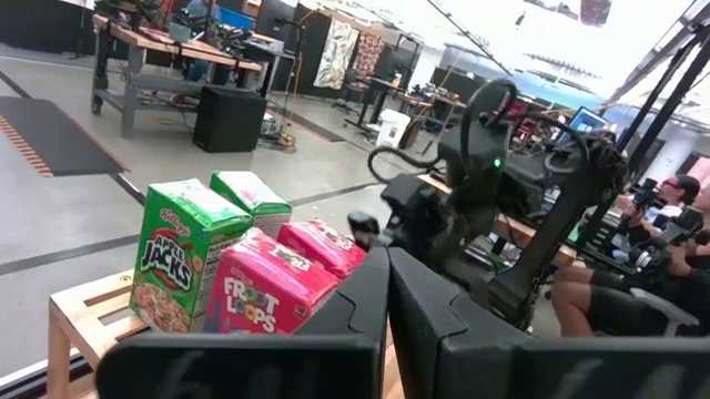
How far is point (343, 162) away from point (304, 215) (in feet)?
5.885

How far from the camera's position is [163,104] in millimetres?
3288

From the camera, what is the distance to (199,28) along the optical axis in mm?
3248

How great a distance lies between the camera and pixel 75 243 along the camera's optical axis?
1.787 metres

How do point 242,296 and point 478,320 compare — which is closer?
point 478,320

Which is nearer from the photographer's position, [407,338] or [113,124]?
[407,338]

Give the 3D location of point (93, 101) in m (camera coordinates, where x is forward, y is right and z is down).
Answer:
(3.230, -2.401, -0.920)

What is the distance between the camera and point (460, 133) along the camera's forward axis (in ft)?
1.182

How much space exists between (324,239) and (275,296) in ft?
0.239

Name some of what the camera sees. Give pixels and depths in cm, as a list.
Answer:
- green box (178,261): 26.7 cm
- pink-red box (272,294): 21.9 cm

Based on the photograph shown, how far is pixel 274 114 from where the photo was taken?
191.20 inches

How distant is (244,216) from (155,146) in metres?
3.301

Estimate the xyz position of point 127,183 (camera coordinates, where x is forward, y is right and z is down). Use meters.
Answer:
(2.433, -1.576, -0.130)

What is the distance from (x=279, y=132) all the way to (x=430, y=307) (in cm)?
436.2

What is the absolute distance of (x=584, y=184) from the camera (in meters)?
0.546

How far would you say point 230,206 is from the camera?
0.279m

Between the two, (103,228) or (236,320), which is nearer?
(236,320)

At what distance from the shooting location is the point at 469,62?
486.6 cm
